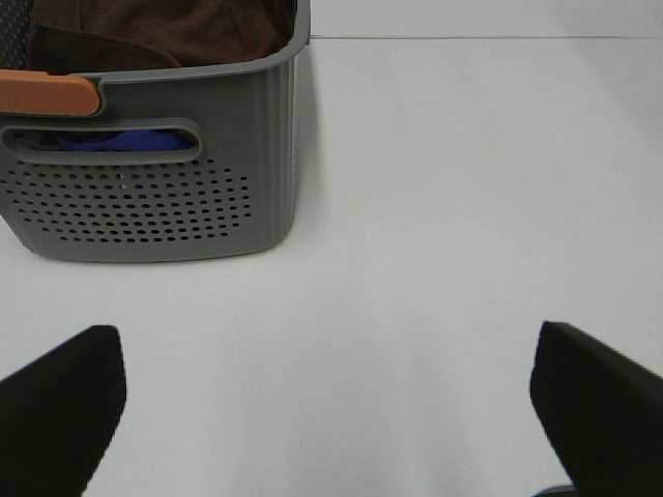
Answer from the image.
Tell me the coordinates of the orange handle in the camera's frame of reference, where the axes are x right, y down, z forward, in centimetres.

[-15.7, -7.4, 28.8]

